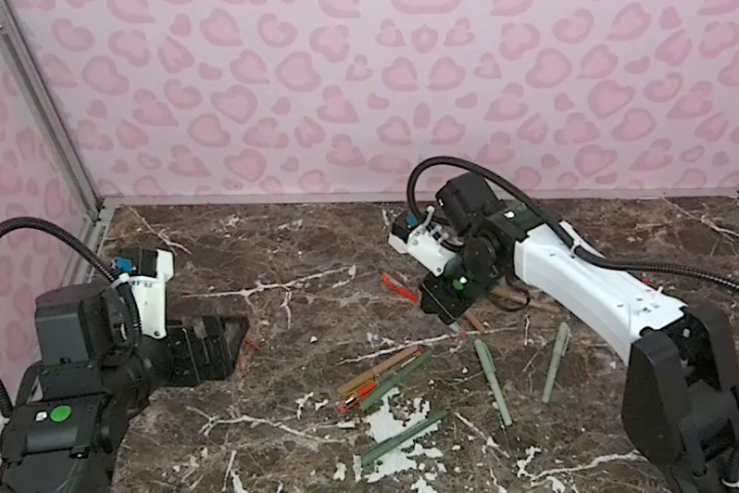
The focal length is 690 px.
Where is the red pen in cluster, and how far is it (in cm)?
(349, 403), 97.0 cm
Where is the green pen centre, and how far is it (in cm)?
(483, 350), 102.2 cm
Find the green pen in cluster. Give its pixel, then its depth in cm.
(394, 379), 99.5 cm
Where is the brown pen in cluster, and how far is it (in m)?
(413, 352), 1.026 m
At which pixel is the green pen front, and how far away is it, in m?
(439, 416), 0.960 m
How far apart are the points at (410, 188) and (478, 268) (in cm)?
12.6
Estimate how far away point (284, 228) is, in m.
1.197
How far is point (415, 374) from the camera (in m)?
1.008
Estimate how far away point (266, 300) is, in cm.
109.6
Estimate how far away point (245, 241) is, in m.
1.176
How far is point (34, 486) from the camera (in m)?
0.502
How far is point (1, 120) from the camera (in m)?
1.012
